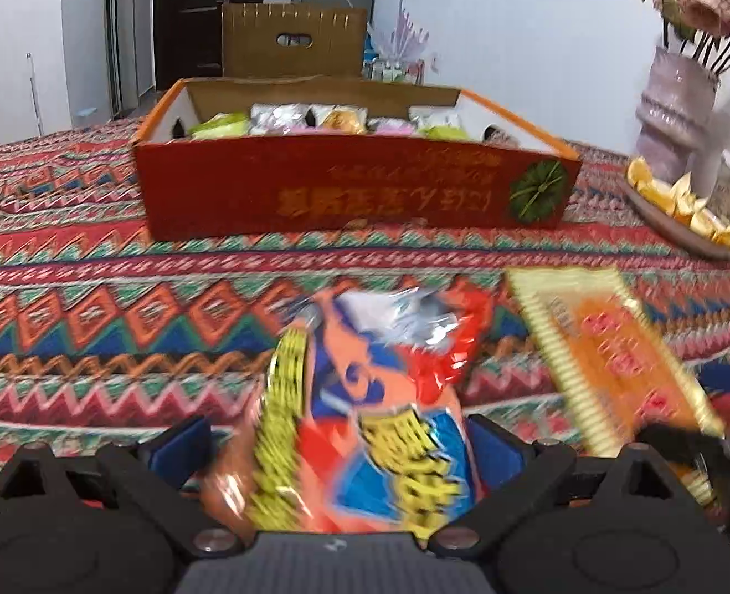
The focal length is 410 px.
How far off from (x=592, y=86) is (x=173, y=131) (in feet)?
3.220

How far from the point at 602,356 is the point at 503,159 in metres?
0.148

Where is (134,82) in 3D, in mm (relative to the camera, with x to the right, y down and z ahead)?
(-2156, -2094, 3142)

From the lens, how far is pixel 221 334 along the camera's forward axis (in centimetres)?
19.3

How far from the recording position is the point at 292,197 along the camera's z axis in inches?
9.92

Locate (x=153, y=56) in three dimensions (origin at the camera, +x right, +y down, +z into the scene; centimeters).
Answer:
(-220.8, -263.3, 348.5)

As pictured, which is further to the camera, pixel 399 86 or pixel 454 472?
pixel 399 86

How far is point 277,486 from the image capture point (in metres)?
0.110

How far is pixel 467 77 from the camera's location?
4.606 feet

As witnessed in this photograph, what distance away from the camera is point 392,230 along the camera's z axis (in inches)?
11.26

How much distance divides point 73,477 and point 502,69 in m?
1.475

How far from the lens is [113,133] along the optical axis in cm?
42.4

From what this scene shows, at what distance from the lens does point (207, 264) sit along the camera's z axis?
0.763ft

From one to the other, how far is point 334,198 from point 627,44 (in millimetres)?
915

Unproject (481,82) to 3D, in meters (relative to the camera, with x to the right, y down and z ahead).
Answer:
(0.430, -0.777, 1.325)

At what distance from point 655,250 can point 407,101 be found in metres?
0.315

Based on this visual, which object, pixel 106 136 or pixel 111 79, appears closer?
pixel 106 136

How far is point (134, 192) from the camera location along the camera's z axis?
11.82 inches

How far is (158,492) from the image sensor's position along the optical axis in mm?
66

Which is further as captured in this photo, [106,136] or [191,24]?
[191,24]

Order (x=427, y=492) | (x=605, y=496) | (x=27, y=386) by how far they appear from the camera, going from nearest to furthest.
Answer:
(x=605, y=496) → (x=427, y=492) → (x=27, y=386)

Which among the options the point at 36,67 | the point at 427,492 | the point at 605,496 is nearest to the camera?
the point at 605,496

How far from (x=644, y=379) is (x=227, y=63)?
3.618 ft
